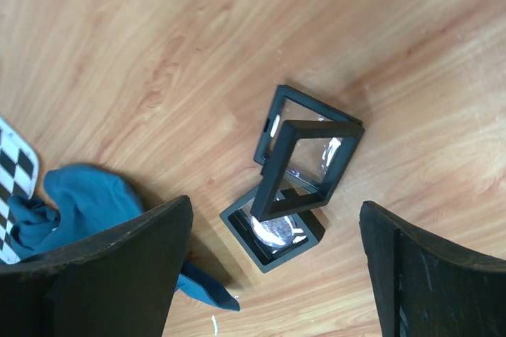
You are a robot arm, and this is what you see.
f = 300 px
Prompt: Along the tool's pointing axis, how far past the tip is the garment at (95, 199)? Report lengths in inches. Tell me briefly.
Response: About 5 in along the axis.

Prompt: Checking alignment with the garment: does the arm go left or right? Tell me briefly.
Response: Looks like left.

